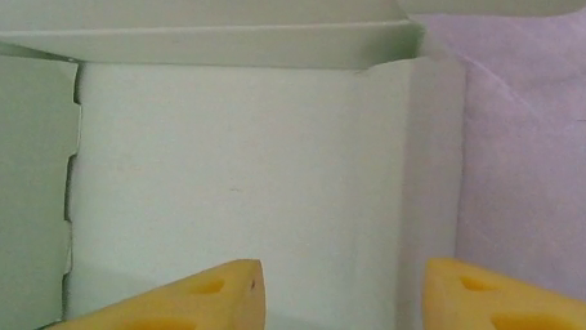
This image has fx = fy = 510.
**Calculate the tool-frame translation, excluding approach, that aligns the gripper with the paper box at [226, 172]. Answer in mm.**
left by 37 millimeters; down by 24 millimeters

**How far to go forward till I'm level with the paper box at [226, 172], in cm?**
7.0 centimeters

